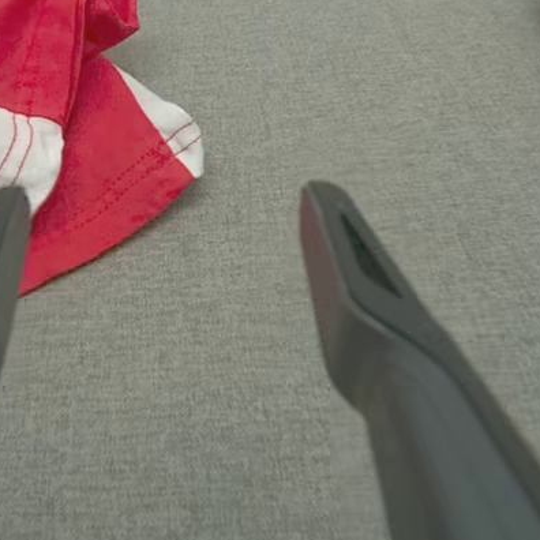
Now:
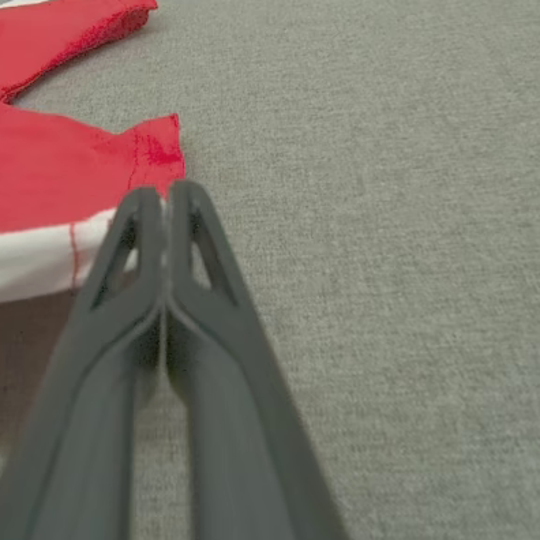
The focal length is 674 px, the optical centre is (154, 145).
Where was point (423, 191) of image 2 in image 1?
[322, 137]
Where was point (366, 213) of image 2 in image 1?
[270, 155]
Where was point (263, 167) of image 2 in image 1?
hidden
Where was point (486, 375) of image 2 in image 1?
hidden
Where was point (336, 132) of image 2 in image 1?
[249, 86]
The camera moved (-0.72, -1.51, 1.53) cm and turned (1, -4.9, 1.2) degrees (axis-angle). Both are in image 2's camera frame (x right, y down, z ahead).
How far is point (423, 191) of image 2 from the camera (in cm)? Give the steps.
Same point in image 1: (322, 137)
Lens distortion: small
Without the rotation = (322, 137) rotated by (-1, 4.9, -1.2) degrees = (385, 144)
Parallax in y = 144 - 191 = -47 px
Pixels from centre = 144 - 145 = -1 px
Depth = (focal length * move down - pixels from centre * move ahead) / parallax = (674 * (-1.51) - (-1) * 1.53) / (-47) = (-1017.74 - (-1.53)) / (-47) = -1016.21 / (-47) = 21.6 cm
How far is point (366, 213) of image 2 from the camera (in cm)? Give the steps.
Same point in image 1: (270, 155)
Lens distortion: small
Without the rotation = (270, 155) rotated by (-1, 4.9, -1.2) degrees = (331, 164)
Parallax in y = 164 - 213 = -49 px
Pixels from centre = 164 - 145 = 19 px
Depth = (focal length * move down - pixels from centre * move ahead) / parallax = (674 * (-1.51) - 19 * 1.53) / (-49) = (-1017.74 - 29.07) / (-49) = -1046.81 / (-49) = 21.4 cm
